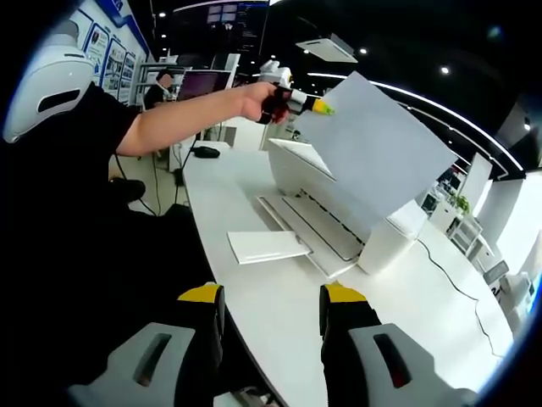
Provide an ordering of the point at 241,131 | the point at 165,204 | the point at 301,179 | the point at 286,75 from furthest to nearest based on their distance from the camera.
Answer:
the point at 241,131, the point at 165,204, the point at 301,179, the point at 286,75

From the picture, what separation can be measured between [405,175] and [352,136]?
13.0cm

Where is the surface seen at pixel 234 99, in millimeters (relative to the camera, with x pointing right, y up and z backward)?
(-77, 217, -318)

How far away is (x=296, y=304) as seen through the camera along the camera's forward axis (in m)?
0.238

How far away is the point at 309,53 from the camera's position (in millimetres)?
3232

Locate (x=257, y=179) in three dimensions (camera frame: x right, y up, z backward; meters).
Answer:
(-0.043, 0.082, -0.565)

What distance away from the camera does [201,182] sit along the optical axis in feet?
1.506

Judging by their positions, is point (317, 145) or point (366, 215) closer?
point (366, 215)

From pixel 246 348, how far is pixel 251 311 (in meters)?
0.055

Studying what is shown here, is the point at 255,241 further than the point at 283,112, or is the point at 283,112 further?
the point at 283,112

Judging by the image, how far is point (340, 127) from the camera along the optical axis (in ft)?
1.067

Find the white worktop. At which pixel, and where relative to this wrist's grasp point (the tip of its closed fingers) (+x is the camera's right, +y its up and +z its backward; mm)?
[271,298], offset (-11, -82, -112)

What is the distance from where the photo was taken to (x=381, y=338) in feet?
0.150

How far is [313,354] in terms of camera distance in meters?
0.170

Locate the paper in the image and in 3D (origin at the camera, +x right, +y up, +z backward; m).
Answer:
[382, 152], at (0.200, 0.095, -0.267)

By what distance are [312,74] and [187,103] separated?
527.3 cm

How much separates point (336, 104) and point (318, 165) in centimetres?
14.9

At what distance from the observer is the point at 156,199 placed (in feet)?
5.216

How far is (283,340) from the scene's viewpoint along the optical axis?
0.605 ft

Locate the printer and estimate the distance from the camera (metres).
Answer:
(339, 216), 0.402 metres
